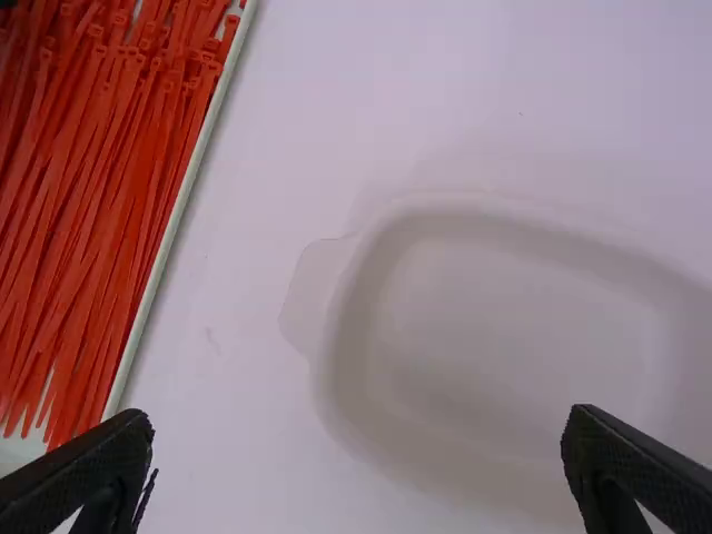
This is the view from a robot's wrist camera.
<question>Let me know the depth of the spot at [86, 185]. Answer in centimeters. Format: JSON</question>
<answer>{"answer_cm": 28.7}</answer>
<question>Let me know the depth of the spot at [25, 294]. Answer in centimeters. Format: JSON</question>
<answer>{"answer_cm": 28.7}</answer>
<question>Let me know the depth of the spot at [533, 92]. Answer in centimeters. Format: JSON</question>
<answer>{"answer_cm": 25.5}</answer>
